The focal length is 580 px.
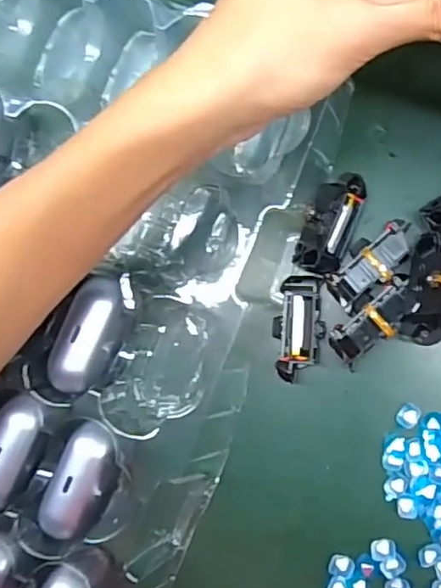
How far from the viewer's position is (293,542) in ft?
1.02

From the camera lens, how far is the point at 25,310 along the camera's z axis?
0.875 ft

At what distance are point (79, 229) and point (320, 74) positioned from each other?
0.11 metres

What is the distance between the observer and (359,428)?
0.30 metres

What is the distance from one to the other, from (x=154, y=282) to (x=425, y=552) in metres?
0.20

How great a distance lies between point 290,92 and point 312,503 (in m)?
0.21

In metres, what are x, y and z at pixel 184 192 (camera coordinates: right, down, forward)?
(-0.017, -0.056, 0.327)

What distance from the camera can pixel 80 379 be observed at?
1.012 feet

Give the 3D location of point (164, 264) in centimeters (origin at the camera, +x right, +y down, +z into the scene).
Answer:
(-2.8, -1.6, 33.0)

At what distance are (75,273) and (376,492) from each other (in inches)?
7.22

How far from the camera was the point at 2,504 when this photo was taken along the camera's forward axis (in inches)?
12.49

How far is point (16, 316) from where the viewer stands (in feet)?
0.88

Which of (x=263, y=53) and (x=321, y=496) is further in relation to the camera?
(x=321, y=496)

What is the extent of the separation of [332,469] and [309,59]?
0.20m

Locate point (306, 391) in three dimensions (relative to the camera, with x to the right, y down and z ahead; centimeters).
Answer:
(4.8, 5.3, 31.4)

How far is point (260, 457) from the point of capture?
31.7cm

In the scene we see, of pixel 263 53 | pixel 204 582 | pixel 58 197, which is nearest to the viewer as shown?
pixel 263 53

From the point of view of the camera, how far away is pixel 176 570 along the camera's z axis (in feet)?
1.05

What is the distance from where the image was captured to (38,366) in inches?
12.27

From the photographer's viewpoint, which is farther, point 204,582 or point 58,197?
point 204,582

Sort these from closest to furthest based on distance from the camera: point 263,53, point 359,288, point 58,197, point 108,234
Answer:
1. point 263,53
2. point 58,197
3. point 108,234
4. point 359,288

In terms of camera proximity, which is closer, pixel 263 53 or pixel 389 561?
pixel 263 53
